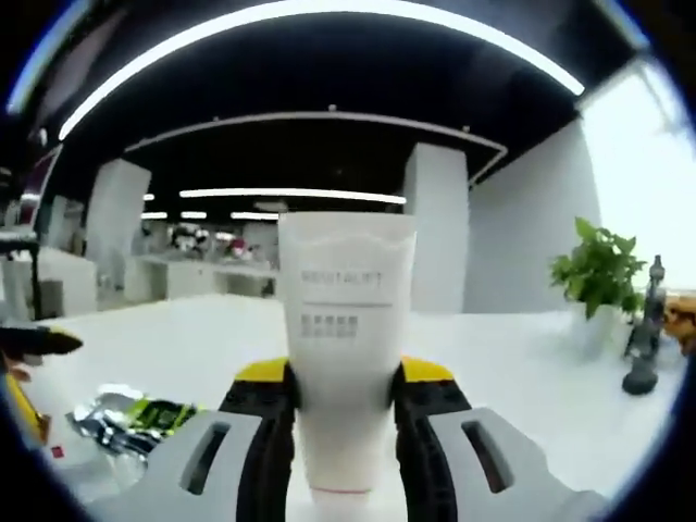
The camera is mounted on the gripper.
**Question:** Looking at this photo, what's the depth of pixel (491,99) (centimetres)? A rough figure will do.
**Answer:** 162 centimetres

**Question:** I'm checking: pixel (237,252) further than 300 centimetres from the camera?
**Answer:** yes

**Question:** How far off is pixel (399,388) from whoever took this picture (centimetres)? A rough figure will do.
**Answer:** 8 centimetres

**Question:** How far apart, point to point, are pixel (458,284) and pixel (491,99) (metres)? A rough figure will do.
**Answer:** 2.17 metres

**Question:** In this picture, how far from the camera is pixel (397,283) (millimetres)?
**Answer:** 90 millimetres

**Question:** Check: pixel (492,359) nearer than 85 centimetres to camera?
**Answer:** yes

